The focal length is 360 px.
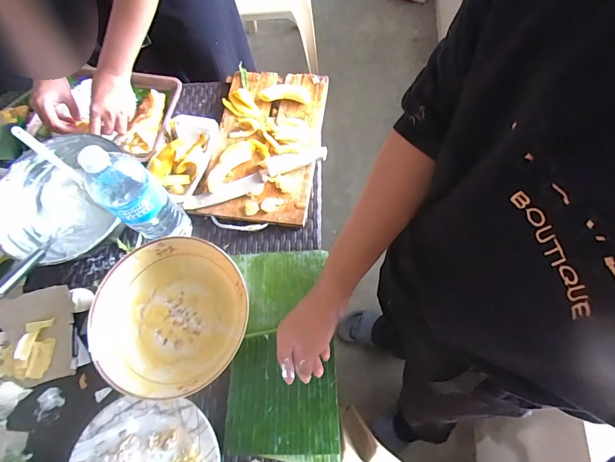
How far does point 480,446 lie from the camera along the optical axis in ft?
3.450

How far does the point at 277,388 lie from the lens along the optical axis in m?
0.566

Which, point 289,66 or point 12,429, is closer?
point 12,429

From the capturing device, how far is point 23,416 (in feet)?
1.847

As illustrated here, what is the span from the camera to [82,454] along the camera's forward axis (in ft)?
1.733

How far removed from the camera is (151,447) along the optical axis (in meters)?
0.537

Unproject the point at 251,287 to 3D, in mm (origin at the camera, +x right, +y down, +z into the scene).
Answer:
(-96, 96, 622)

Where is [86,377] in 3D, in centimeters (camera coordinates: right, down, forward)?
(-35.3, 23.4, 58.0)

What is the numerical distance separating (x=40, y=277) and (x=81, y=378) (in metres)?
0.188

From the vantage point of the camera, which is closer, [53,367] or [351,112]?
[53,367]

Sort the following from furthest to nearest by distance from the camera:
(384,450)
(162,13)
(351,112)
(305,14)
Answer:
(351,112) → (305,14) → (384,450) → (162,13)

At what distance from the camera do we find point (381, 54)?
163.4 centimetres

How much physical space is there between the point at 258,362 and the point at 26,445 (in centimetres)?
36.4

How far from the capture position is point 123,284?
596 mm

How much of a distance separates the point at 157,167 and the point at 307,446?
53.0 centimetres

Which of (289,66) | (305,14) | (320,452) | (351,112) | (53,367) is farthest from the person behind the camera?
(289,66)

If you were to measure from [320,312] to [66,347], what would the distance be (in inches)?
18.18

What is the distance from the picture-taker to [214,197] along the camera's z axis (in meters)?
0.662

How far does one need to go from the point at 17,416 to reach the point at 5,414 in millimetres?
18

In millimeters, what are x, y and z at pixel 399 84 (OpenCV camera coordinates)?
(401, -636, 1582)

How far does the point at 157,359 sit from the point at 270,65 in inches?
66.99

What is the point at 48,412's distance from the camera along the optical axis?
56.6cm

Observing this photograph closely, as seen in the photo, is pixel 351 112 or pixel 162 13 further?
pixel 351 112
